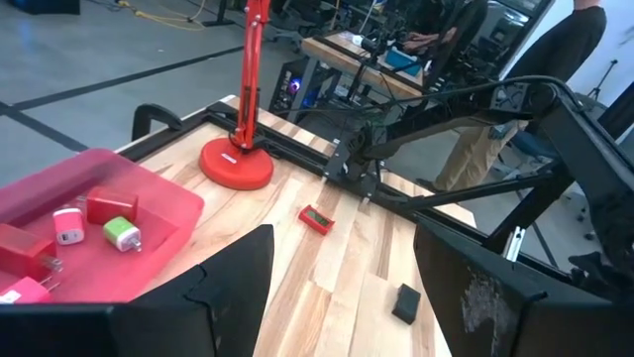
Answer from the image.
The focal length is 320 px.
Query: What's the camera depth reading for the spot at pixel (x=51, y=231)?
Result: Estimated at 0.41 m.
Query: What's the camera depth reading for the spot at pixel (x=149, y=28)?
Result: Estimated at 3.68 m.
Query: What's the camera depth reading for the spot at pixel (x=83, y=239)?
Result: Estimated at 0.42 m.
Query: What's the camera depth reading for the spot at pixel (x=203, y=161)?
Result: Estimated at 0.62 m.
